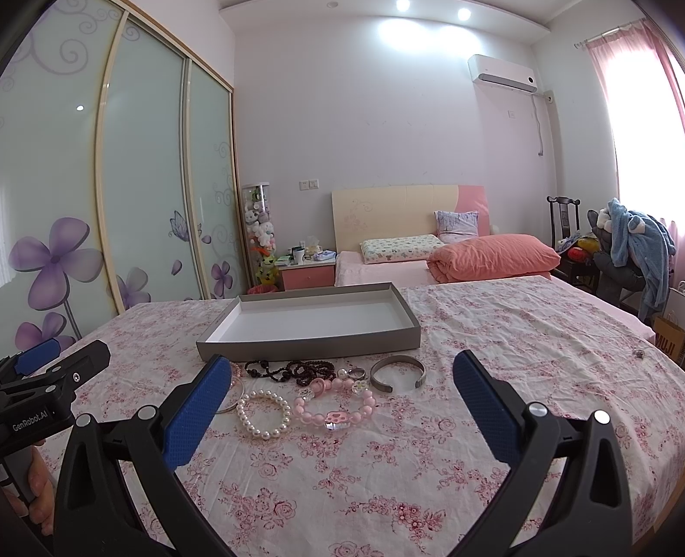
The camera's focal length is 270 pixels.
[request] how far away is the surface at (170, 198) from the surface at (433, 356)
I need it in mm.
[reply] Looks like 1632 millimeters.
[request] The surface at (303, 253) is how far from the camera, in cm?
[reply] Around 225.0 centimeters.
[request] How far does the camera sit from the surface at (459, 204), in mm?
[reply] Maybe 2243 millimeters.
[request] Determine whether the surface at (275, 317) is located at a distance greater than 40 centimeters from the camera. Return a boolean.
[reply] True
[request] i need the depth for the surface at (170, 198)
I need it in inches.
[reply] Close to 52.0 inches.
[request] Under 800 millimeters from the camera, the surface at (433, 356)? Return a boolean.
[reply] True
